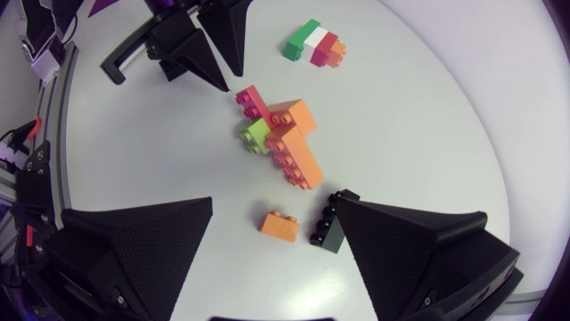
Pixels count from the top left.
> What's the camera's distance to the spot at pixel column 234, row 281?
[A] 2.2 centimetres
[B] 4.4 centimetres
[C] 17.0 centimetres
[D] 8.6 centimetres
C
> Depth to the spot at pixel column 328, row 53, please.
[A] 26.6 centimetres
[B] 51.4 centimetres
A
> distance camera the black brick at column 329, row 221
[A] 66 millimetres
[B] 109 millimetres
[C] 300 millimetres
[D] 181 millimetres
D
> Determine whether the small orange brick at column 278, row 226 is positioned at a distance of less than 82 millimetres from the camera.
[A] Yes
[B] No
B
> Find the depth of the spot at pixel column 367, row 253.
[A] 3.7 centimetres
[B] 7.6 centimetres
B
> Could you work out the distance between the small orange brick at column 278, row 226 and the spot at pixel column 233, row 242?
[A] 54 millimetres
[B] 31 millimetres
A
